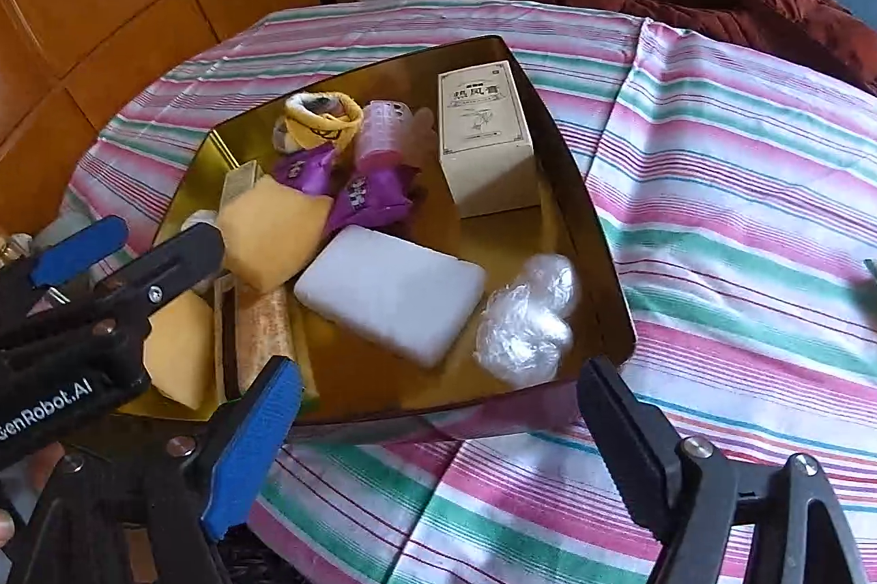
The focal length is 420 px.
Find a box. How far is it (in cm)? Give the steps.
Position in the image: (486, 153)
Edge pixels: (440, 148), (528, 131)
Apparent span = √((528 − 440)² + (148 − 131)²) = 90 px
Real span ≈ 5.1 cm
Distance from the camera = focal length × real span / apparent span = 420 × 5.1 / 90 = 23.8 cm
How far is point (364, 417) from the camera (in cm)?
14.5
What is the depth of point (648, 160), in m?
0.27
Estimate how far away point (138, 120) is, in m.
0.61
